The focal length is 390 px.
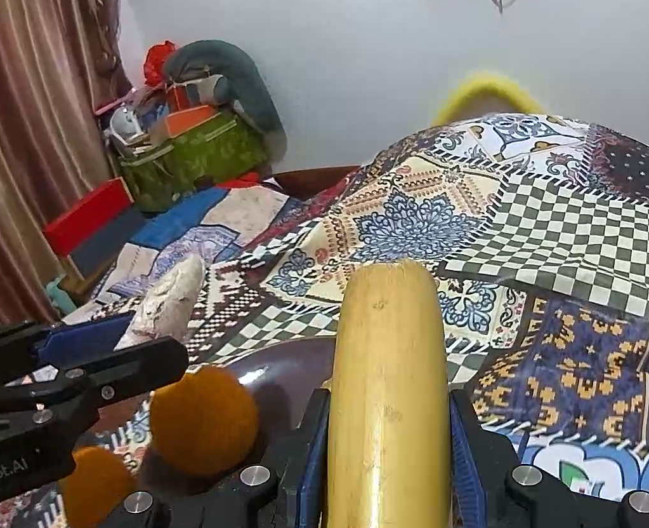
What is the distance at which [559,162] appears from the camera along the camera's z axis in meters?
0.385

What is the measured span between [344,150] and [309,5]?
2.061ft

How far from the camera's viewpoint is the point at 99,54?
61.38 inches

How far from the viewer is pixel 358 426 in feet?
0.295

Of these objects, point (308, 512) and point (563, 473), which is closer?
point (308, 512)

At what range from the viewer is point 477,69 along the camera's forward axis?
1.121 meters

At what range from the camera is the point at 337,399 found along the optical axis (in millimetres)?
100

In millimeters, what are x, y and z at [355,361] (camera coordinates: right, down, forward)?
(8, 26, 104)

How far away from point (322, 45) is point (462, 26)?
526 millimetres

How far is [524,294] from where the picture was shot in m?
0.262

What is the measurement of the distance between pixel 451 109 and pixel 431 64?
0.179 m

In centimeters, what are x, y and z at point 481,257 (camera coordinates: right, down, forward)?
(13.0, -0.8, 30.8)

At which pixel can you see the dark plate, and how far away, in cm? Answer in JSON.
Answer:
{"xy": [276, 372], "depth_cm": 25.9}

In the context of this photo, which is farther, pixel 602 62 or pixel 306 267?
pixel 602 62

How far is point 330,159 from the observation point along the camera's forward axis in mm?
1647

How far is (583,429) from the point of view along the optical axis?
16.8 cm

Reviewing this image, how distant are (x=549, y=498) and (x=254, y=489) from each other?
0.200ft

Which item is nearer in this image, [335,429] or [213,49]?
[335,429]
